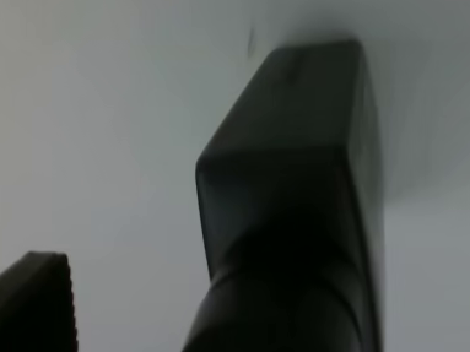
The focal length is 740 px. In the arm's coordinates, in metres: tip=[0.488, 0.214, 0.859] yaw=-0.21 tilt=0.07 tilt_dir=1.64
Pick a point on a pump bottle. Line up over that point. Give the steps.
Pump bottle: at (293, 185)
Where the gripper would land: (314, 204)
Error right in the image ≈ -0.005 m
Error up in the image ≈ 0.004 m
Image right, in the arm's axes = (cos(yaw), sin(yaw)) = (cos(-0.21), sin(-0.21)) = (0.978, -0.208)
Image up, in the arm's axes = (-sin(yaw), cos(yaw)) = (0.208, 0.978)
Move = error right × image right + error up × image up = -0.005 × (0.978, -0.208) + 0.004 × (0.208, 0.978) = (-0.004, 0.005) m
Goal = tip + move = (0.488, 0.214) + (-0.004, 0.005) = (0.484, 0.219) m
Length of the move = √((-0.004)² + 0.005²) = 0.006 m
Lined up to begin with (within 0.02 m)? 0.006 < 0.02, so yes
